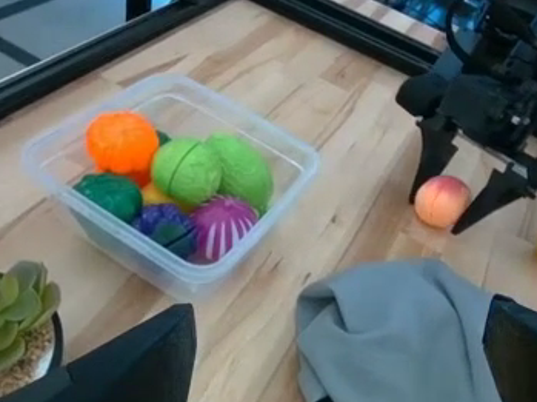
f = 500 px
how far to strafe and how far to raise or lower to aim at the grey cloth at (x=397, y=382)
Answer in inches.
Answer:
2.3 inches to the right / 5.6 inches down.
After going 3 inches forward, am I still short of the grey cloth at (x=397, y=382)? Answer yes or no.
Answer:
Yes.
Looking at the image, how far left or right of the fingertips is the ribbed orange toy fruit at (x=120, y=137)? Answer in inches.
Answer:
5.3 inches to the left.
